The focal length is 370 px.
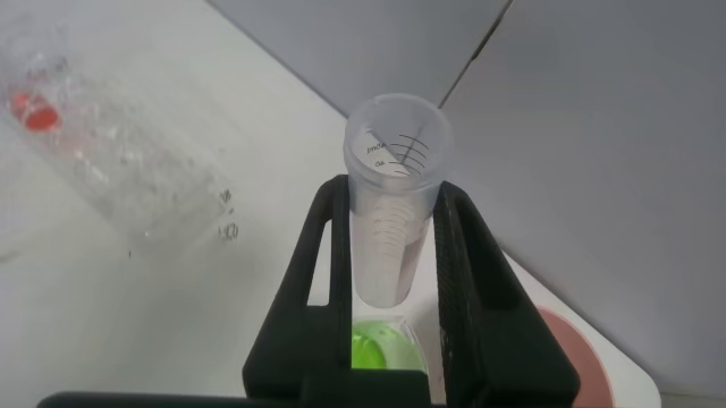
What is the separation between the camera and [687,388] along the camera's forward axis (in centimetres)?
39.1

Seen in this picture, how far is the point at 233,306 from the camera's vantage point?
346 mm

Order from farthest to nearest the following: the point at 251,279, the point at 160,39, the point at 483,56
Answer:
the point at 160,39, the point at 251,279, the point at 483,56

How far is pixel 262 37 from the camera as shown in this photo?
45.3 centimetres

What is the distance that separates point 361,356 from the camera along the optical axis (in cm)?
34.7

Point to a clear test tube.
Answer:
(390, 228)

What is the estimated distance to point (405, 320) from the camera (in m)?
0.374

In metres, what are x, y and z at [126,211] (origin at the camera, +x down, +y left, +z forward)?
(0.003, 0.229, 0.358)

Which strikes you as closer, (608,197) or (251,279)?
(608,197)

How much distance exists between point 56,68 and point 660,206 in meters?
0.599

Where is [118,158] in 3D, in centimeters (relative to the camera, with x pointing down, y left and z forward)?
(-5.1, 24.6, 37.2)

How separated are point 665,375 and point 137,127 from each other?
63.3 cm

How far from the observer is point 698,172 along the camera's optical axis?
0.236 m

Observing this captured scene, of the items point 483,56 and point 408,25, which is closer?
point 483,56

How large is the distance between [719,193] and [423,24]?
0.773ft

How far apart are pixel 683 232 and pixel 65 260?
0.515 metres

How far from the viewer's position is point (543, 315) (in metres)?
0.337

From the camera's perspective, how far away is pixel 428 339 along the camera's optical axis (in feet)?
1.217
